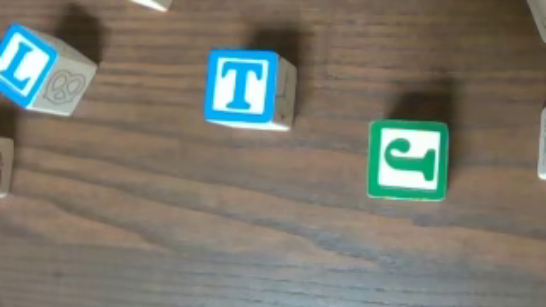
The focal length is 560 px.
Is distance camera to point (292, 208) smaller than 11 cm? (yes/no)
No.
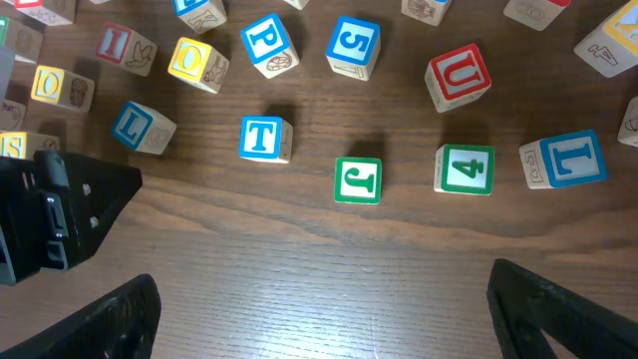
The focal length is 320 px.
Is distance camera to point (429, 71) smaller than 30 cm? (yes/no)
Yes.
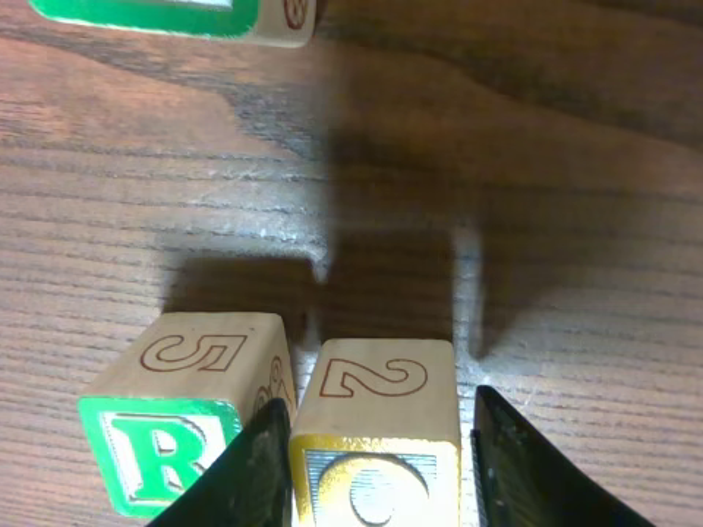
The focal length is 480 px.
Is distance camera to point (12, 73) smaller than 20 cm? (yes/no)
Yes.
